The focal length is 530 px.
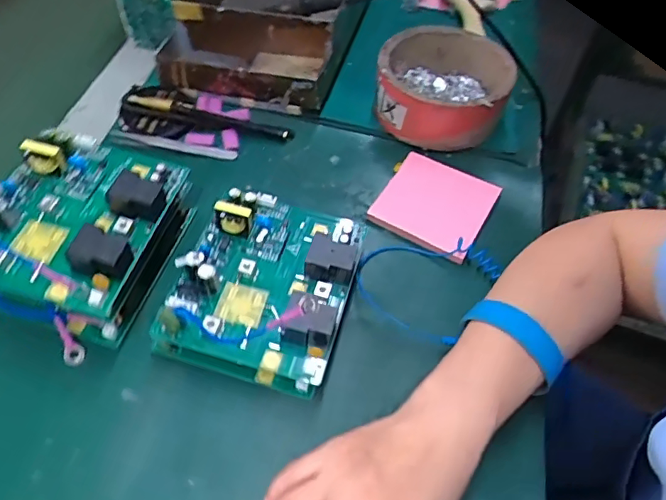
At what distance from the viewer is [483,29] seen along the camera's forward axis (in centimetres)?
58.5

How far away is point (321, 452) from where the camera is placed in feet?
0.99

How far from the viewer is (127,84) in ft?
1.64

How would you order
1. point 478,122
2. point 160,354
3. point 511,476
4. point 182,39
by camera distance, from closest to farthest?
point 511,476 → point 160,354 → point 478,122 → point 182,39

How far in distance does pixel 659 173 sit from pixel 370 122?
848 millimetres

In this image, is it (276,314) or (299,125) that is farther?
(299,125)

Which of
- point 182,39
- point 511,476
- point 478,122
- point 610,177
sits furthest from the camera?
point 610,177

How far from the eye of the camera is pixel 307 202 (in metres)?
0.46

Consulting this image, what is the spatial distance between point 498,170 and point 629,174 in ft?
2.50

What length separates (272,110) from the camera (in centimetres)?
50.3

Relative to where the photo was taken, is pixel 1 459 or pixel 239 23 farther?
pixel 239 23

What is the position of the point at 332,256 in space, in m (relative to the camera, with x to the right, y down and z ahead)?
(0.000, 0.004, 0.358)

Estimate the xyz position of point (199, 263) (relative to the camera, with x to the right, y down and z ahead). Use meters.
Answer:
(-0.087, 0.009, 0.346)

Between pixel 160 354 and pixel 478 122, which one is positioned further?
pixel 478 122

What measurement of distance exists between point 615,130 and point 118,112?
1092mm

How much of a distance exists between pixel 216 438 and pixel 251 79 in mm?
311

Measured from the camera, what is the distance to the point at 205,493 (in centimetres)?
31.2

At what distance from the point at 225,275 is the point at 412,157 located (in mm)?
210

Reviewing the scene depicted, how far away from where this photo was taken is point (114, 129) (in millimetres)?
468

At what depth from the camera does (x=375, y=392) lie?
1.141 ft

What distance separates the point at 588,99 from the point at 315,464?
1080 millimetres

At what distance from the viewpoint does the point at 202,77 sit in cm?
49.4

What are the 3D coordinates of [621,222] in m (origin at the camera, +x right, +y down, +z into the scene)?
(0.196, -0.019, 0.361)
